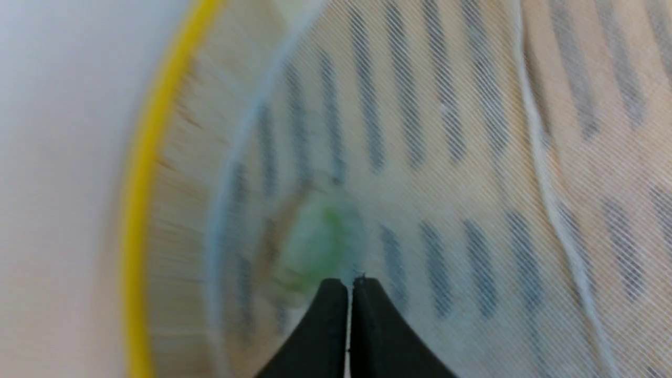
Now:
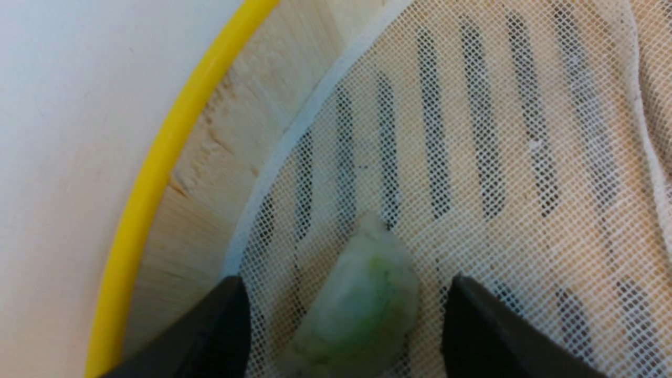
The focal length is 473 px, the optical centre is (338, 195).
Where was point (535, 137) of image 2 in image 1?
[445, 102]
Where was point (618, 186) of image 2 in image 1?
[507, 137]
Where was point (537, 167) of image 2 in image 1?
[447, 127]
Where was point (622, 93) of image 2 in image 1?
[511, 60]
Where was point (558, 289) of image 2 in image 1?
[465, 219]
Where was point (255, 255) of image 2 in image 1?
[234, 213]
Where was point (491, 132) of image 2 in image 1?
[412, 100]
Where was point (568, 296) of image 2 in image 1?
[472, 224]
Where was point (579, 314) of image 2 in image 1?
[479, 236]
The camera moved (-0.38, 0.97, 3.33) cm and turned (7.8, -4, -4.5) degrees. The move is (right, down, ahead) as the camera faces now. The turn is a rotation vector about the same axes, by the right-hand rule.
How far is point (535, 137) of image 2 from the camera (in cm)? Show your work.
In image 1: (445, 102)
Lens distortion: small
With the camera's turn undone = (445, 102) rotated by (-7.8, 4, 4.5) degrees = (483, 176)
Parallax in x = 483 - 535 = -52 px
Pixels from centre = 483 - 338 = 145 px
Depth = (focal length * move right - pixels from centre * move ahead) / parallax = (473 * (-0.38) - 145 * 3.33) / (-52) = (-179.74 - 482.85) / (-52) = -662.59 / (-52) = 12.7 cm
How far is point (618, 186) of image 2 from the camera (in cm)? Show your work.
In image 1: (507, 137)
Lens distortion: small
With the camera's turn undone = (507, 137) rotated by (-7.8, 4, 4.5) degrees = (546, 216)
Parallax in x = 546 - 618 = -72 px
Pixels from centre = 546 - 338 = 208 px
Depth = (focal length * move right - pixels from centre * move ahead) / parallax = (473 * (-0.38) - 208 * 3.33) / (-72) = (-179.74 - 692.64) / (-72) = -872.38 / (-72) = 12.1 cm
